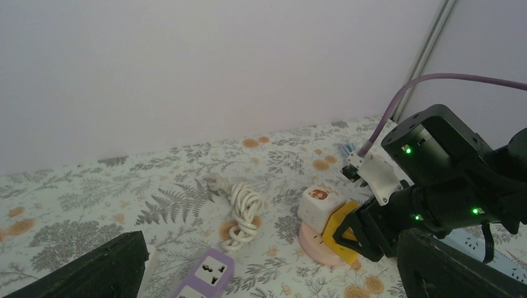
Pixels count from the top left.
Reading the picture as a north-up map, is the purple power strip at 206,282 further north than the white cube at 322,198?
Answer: No
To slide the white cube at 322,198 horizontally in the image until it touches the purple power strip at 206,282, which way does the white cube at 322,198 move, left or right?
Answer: Left
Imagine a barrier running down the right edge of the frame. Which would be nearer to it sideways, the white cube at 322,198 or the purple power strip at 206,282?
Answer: The white cube
